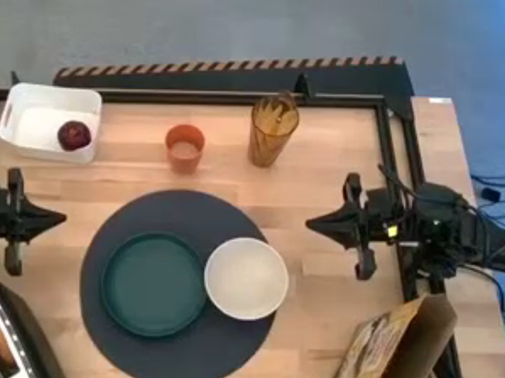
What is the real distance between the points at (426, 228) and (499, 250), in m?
0.137
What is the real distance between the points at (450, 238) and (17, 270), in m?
0.678
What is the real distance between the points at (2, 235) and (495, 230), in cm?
79.8
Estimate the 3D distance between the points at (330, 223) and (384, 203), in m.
0.099
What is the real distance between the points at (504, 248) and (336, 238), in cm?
25.6
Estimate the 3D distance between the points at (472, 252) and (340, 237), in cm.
20.2
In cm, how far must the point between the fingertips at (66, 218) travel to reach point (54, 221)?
2.3
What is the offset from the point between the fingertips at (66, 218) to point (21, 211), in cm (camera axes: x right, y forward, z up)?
-7.4, -1.5, 1.2
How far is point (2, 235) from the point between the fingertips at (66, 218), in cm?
10.8
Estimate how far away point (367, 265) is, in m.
0.831
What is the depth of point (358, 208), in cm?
89.6
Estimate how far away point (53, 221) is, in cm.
90.4
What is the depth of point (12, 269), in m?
0.844
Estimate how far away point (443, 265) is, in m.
0.917
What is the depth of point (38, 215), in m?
0.907
